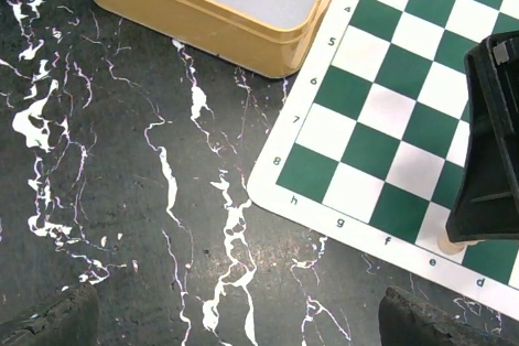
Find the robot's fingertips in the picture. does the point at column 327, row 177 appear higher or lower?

Higher

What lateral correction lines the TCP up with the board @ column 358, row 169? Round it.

Right: 9 cm

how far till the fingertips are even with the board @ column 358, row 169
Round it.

19 cm

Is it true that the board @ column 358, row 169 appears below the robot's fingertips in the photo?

No

